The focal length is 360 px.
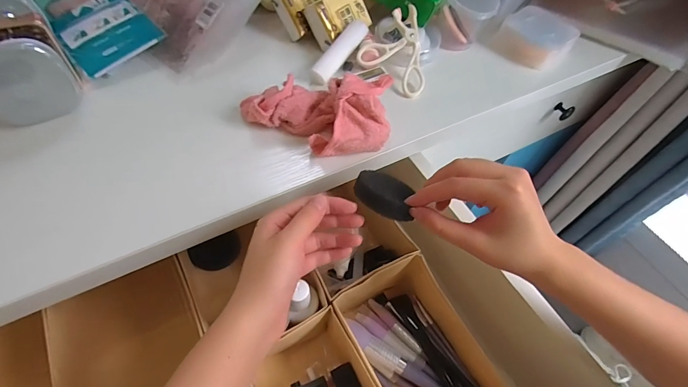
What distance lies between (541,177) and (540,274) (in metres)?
0.61

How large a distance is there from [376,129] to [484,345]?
28.4cm

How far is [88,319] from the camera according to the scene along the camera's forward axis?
35.3cm

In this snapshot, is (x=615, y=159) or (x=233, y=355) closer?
(x=233, y=355)

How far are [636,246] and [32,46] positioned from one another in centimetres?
113.6

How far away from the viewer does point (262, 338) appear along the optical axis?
233 mm

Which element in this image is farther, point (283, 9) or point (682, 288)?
point (682, 288)

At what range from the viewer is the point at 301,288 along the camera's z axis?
1.143 ft

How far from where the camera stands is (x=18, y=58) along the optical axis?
30.0 centimetres

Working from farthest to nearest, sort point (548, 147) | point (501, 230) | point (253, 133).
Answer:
1. point (548, 147)
2. point (253, 133)
3. point (501, 230)

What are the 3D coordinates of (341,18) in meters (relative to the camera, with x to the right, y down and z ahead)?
(-0.003, -0.205, 0.424)

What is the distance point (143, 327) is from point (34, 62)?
28.1 centimetres

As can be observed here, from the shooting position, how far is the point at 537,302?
330mm

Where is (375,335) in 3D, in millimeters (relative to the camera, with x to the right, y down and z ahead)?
(33, 154, 391)

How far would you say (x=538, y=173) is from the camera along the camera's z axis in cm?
80.0

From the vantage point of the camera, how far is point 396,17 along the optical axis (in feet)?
1.33

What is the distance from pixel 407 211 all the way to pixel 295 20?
27.5 centimetres

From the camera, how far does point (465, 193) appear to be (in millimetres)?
265

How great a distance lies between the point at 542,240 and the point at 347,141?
18.0cm

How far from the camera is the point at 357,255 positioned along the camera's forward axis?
0.45 meters

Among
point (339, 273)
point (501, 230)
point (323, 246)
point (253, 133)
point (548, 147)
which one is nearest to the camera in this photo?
point (501, 230)

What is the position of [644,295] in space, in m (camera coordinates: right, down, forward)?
(0.226, 0.077, 0.273)

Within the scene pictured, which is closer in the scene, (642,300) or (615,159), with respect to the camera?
(642,300)
